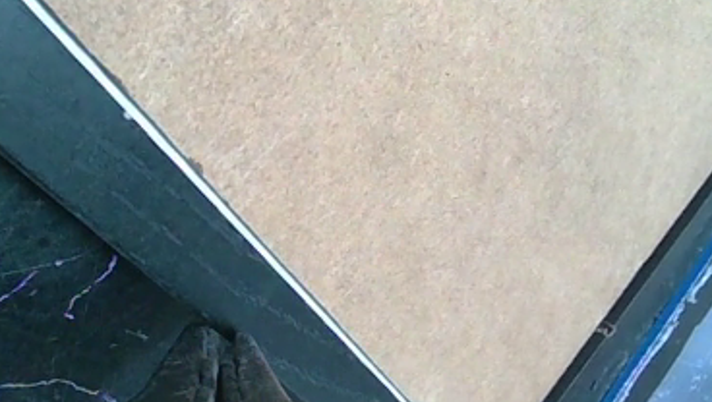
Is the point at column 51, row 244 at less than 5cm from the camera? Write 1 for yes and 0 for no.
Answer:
0
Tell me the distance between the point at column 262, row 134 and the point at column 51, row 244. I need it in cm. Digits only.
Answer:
3.9
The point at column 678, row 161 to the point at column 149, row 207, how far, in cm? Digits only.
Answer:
20.5
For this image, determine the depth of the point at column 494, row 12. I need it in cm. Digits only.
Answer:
17.0
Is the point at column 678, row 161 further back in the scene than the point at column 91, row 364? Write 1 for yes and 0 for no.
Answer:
1
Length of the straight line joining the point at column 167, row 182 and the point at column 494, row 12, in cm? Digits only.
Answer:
7.8
